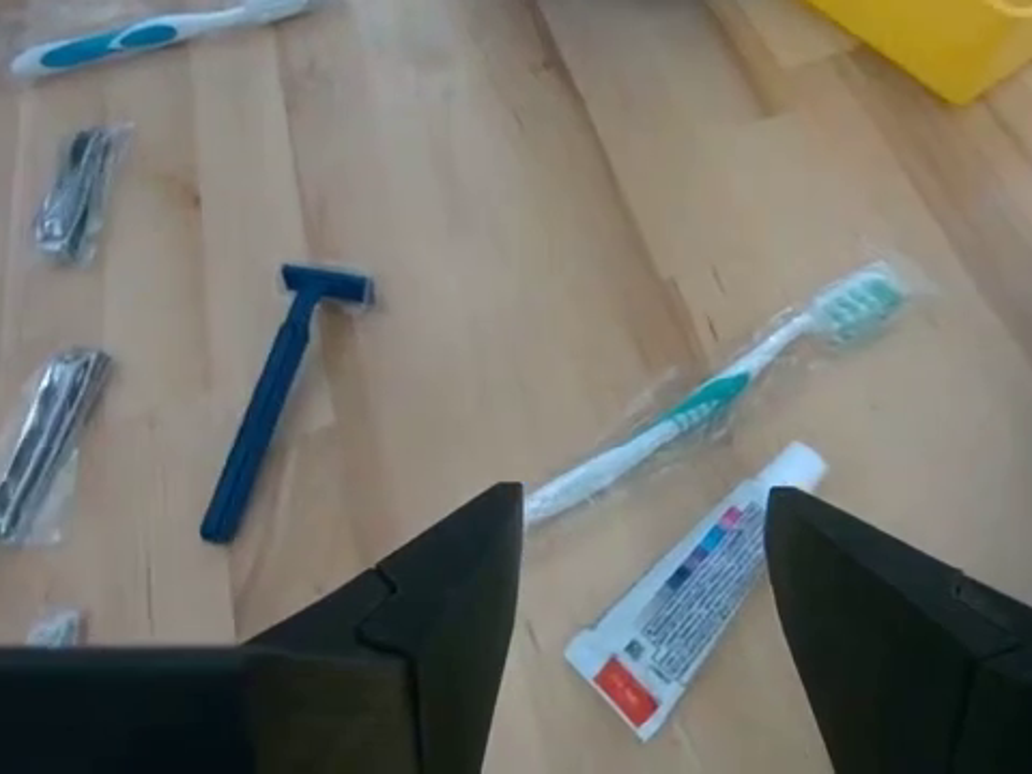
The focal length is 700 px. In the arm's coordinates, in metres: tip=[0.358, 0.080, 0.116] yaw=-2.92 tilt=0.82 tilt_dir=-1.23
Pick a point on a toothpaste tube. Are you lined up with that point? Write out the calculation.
Toothpaste tube: at (695, 585)
Where the gripper would land, going straight down: (674, 617)
Error right in the image ≈ 0.006 m
Error up in the image ≈ 0.010 m
Image right, in the arm's axes = (cos(yaw), sin(yaw)) = (cos(-2.92), sin(-2.92)) = (-0.976, -0.220)
Image up, in the arm's axes = (-sin(yaw), cos(yaw)) = (0.220, -0.976)
Move = error right · image right + error up · image up = 0.006 · (-0.976, -0.220) + 0.010 · (0.220, -0.976) = (-0.004, -0.011) m
New position = tip + move = (0.358, 0.080) + (-0.004, -0.011) = (0.354, 0.069) m
Length of the move = √((-0.004)² + (-0.011)²) = 0.012 m
Lined up (within 0.02 m)? 0.012 < 0.02, so yes
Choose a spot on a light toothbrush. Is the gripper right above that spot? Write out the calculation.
Light toothbrush: at (706, 398)
Where the gripper would land, going straight down: (674, 617)
Error right in the image ≈ 0.014 m
Error up in the image ≈ 0.076 m
Image right, in the arm's axes = (cos(yaw), sin(yaw)) = (cos(-2.92), sin(-2.92)) = (-0.976, -0.220)
Image up, in the arm's axes = (-sin(yaw), cos(yaw)) = (0.220, -0.976)
Move = error right · image right + error up · image up = 0.014 · (-0.976, -0.220) + 0.076 · (0.220, -0.976) = (0.003, -0.077) m
New position = tip + move = (0.358, 0.080) + (0.003, -0.077) = (0.361, 0.003) m
Length of the move = √(0.003² + (-0.077)²) = 0.077 m
Lined up (within 0.02 m)? 0.077 ≥ 0.02, so no
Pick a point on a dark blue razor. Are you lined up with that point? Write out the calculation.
Dark blue razor: at (276, 398)
Where the gripper would land, going straight down: (674, 617)
Error right in the image ≈ -0.146 m
Error up in the image ≈ 0.081 m
Image right, in the arm's axes = (cos(yaw), sin(yaw)) = (cos(-2.92), sin(-2.92)) = (-0.976, -0.220)
Image up, in the arm's axes = (-sin(yaw), cos(yaw)) = (0.220, -0.976)
Move = error right · image right + error up · image up = -0.146 · (-0.976, -0.220) + 0.081 · (0.220, -0.976) = (0.160, -0.047) m
New position = tip + move = (0.358, 0.080) + (0.160, -0.047) = (0.518, 0.033) m
Length of the move = √(0.160² + (-0.047)²) = 0.167 m
Lined up (within 0.02 m)? 0.167 ≥ 0.02, so no
